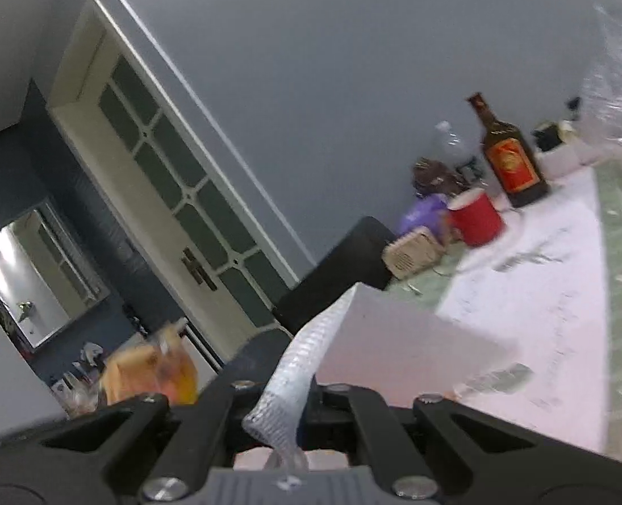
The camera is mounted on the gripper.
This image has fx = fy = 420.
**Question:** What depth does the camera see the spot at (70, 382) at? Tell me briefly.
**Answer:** Somewhere near 198 cm.

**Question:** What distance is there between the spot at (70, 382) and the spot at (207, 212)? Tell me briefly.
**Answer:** Roughly 124 cm in a straight line.

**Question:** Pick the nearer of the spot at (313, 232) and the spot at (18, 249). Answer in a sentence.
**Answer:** The spot at (313, 232) is closer to the camera.

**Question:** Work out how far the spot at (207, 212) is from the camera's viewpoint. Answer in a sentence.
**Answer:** I'd estimate 183 cm.

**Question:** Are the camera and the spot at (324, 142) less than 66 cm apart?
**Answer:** no

